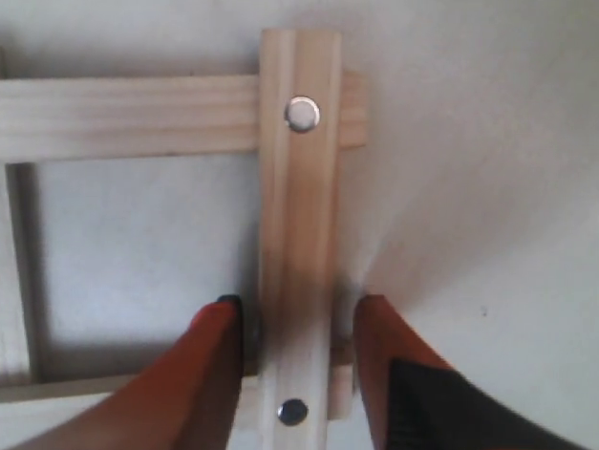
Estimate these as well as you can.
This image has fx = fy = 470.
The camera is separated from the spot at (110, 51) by 106 mm.
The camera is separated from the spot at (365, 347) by 111 mm.
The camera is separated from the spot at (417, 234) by 129 mm.
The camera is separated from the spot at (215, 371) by 90 mm.
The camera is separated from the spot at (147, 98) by 98 mm.
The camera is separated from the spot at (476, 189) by 127 mm.
